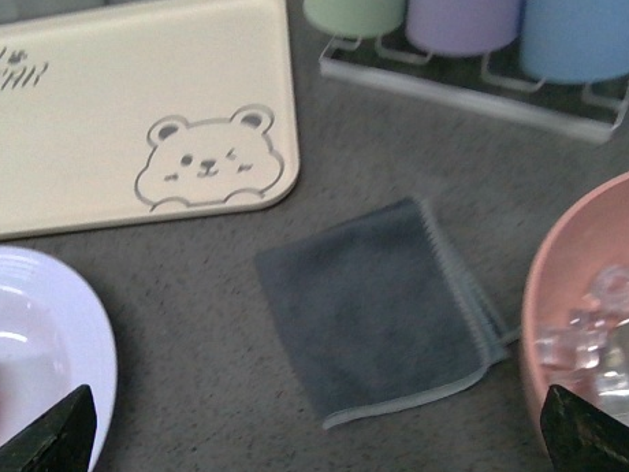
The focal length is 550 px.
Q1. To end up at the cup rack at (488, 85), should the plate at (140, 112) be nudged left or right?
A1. right

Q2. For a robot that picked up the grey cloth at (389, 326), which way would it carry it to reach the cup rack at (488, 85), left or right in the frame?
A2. right

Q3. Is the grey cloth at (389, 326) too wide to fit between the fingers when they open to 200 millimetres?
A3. no

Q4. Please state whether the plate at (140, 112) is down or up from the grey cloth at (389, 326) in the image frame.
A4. up

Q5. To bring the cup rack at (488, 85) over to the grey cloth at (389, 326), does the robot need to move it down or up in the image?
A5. down

